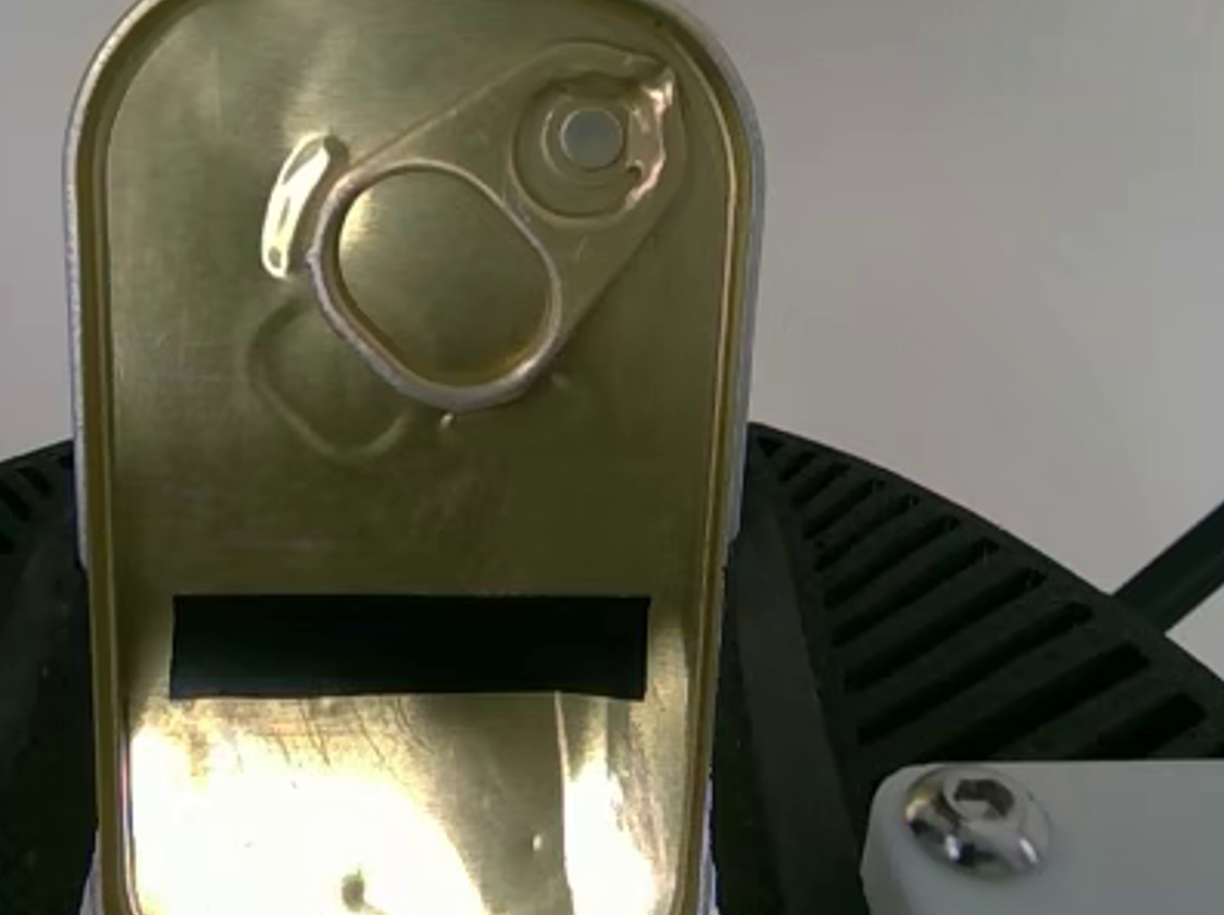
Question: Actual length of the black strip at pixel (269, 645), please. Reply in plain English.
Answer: Maybe 3.9 cm.

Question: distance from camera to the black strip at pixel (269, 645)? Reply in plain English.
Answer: 10.1 cm from the camera.

